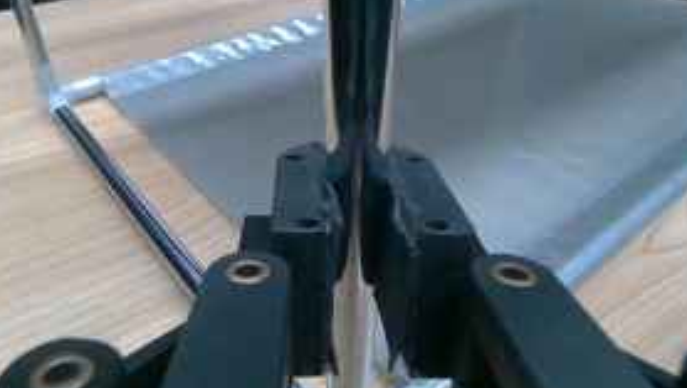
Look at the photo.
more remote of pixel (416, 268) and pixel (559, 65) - pixel (559, 65)
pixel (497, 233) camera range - 8.9 in
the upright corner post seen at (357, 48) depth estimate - 3.0 in
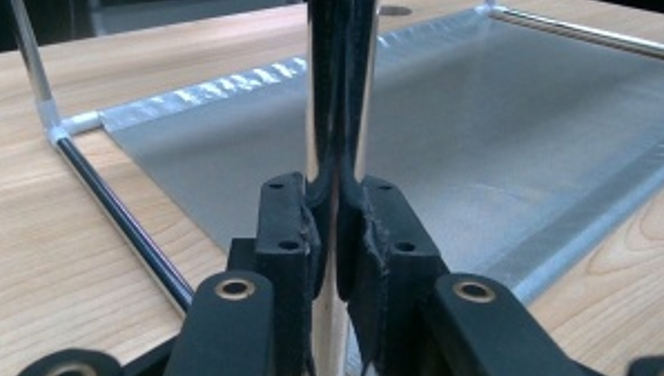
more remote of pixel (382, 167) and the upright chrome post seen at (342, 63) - pixel (382, 167)
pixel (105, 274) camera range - 8.0 in
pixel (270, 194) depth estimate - 3.8 in
